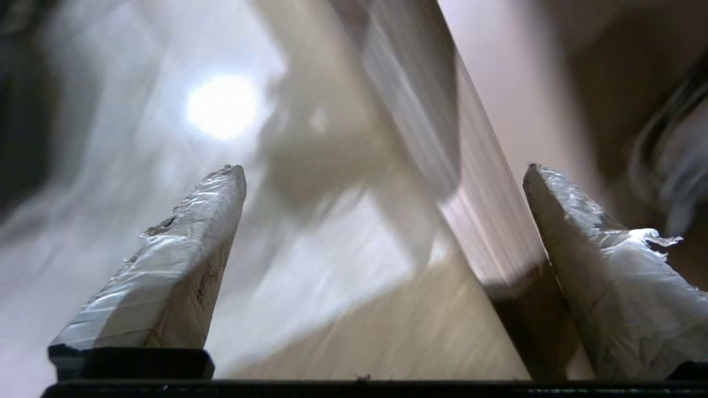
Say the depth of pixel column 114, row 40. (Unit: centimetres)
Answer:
45.3 cm, roughly.
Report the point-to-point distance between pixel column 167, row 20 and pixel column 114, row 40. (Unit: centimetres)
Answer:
Best guess: 7.6 cm.
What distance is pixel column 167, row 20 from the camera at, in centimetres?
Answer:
Pixel column 167, row 20 sits about 44.4 cm away.
